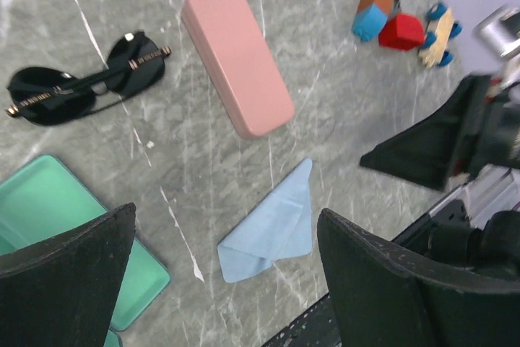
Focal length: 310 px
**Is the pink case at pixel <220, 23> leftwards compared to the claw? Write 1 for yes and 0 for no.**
1

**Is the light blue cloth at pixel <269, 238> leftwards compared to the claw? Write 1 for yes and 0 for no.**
0

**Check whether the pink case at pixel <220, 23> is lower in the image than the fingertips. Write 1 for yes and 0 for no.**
0.

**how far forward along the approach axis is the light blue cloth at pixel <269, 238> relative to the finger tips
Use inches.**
It's 3.7 inches.

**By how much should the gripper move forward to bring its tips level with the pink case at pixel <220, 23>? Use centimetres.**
The pink case at pixel <220, 23> is 24.3 centimetres ahead.

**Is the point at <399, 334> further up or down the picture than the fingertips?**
The point at <399, 334> is further down in the picture.

